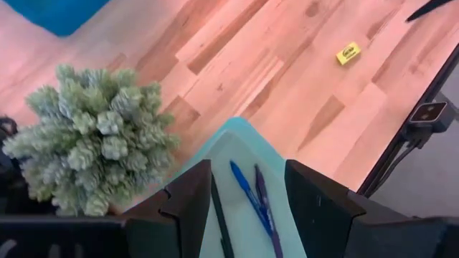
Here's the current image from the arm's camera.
In gripper coordinates, the vertical delta from the gripper's pointing axis to the blue pen seen at (241, 179) is 13.0 centimeters down.
The vertical component of the purple pen seen at (260, 185)'s offset from the gripper axis, in the wrist image, is 14.2 centimeters down.
To touch the yellow eraser, the robot must shift its gripper 19.6 centimeters right, 5.0 centimeters up and 32.4 centimeters forward.
